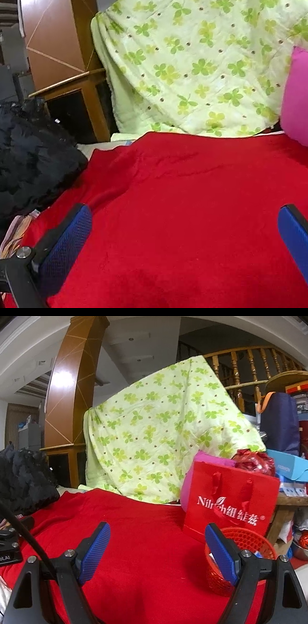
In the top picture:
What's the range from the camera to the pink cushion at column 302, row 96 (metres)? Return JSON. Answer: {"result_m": 0.634}
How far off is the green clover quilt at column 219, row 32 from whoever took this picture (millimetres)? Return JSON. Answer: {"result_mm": 999}
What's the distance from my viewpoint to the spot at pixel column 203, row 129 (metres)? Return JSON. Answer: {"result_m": 1.037}
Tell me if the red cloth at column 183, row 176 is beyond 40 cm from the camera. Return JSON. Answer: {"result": true}
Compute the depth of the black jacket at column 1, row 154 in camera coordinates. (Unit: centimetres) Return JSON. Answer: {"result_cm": 69.7}
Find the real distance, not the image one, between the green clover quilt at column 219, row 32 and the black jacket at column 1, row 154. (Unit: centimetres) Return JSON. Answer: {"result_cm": 117.0}
